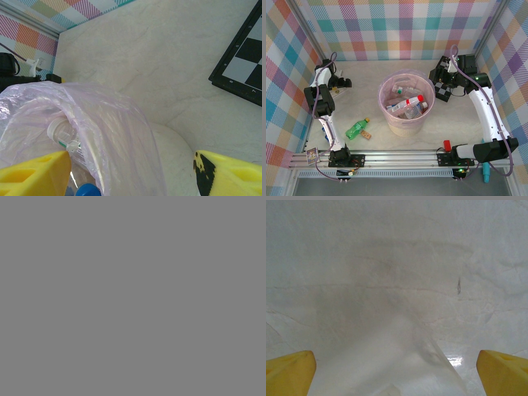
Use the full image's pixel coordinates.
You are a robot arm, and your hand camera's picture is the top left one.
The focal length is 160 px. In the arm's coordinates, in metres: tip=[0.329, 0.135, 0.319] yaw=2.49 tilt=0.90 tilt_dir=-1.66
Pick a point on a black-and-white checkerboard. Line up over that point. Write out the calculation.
Black-and-white checkerboard: pixel (242, 73)
Where the gripper would land: (212, 145)
Gap right in the picture ≈ 0.075 m
Gap up in the picture ≈ 0.129 m
Picture right, in the arm's axes = (cos(yaw), sin(yaw)) = (cos(2.49), sin(2.49)) = (-0.795, 0.606)
Picture up, in the arm's axes = (-sin(yaw), cos(yaw)) = (-0.606, -0.795)
Move = gap right × picture right + gap up × picture up = 0.075 × (-0.795, 0.606) + 0.129 × (-0.606, -0.795) = (-0.138, -0.057) m
Goal = tip + move = (0.329, 0.135) + (-0.138, -0.057) = (0.191, 0.078) m
Distance to move = √((-0.138)² + (-0.057)²) = 0.149 m
Lined up to begin with (within 0.02 m)? 0.149 ≥ 0.02, so no
